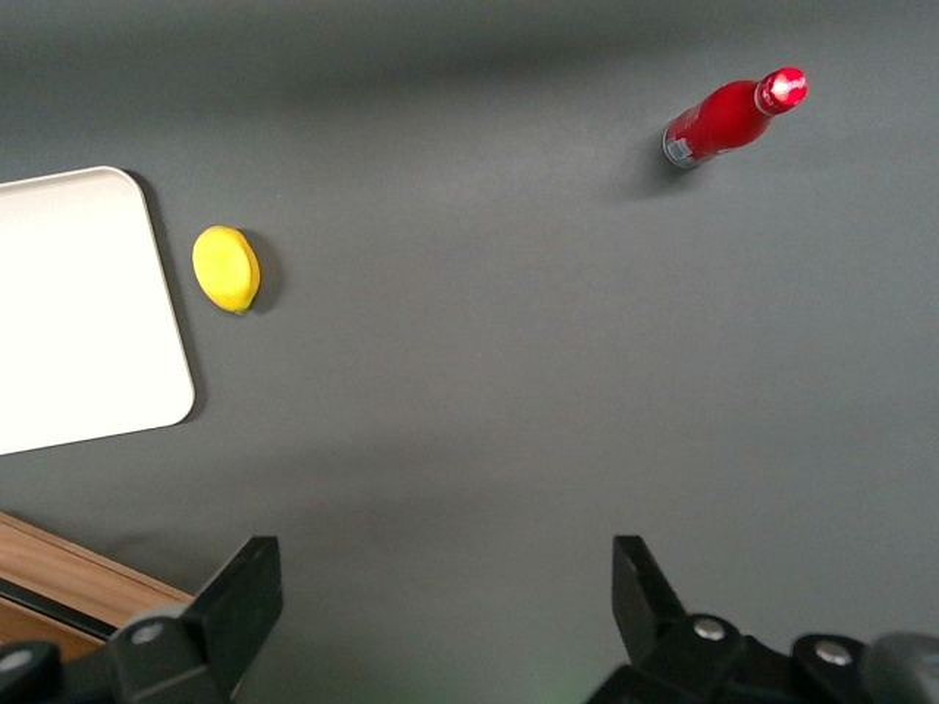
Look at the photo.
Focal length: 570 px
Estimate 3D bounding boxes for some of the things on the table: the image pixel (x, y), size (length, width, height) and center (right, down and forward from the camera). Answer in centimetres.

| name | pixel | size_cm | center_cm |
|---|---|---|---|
| red bottle | [737, 113] | [4.9, 4.8, 17.8] | [21.6, -19.6, 48.8] |

